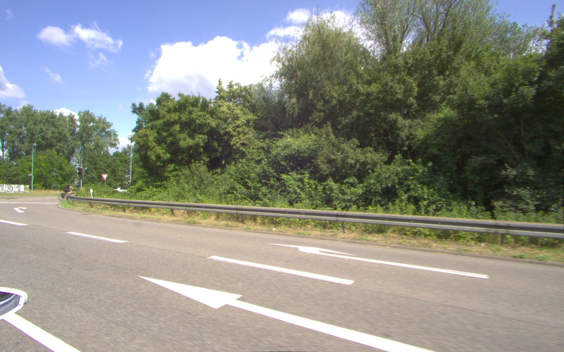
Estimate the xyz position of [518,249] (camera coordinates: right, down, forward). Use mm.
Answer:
(5919, 1645, 7224)

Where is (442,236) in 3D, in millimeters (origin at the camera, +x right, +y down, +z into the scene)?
(4696, 1562, 8466)

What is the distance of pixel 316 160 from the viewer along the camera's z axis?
45.1 ft

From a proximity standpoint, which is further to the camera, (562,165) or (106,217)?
(106,217)

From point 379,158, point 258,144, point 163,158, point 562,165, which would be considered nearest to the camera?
point 562,165

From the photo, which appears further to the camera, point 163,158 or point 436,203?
point 163,158

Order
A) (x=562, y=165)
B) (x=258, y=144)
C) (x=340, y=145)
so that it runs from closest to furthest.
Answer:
(x=562, y=165) < (x=340, y=145) < (x=258, y=144)

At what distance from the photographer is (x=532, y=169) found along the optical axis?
910cm

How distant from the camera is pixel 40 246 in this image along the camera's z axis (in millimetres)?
6863

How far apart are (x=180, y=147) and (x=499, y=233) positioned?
2747cm

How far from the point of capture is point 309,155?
555 inches

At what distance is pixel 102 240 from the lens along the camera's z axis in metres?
7.71

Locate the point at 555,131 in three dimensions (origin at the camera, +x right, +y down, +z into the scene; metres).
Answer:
(9.35, -1.63, 9.85)

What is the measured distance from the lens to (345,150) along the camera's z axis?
47.7 feet

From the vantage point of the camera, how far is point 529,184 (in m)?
9.37

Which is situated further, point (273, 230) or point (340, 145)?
point (340, 145)

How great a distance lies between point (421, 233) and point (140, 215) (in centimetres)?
1196

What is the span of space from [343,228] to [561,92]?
24.4 ft

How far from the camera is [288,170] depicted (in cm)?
1462

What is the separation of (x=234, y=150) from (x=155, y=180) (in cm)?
807

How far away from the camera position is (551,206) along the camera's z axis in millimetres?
8915

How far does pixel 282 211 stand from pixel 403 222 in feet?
12.7

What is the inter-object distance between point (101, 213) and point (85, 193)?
305 inches
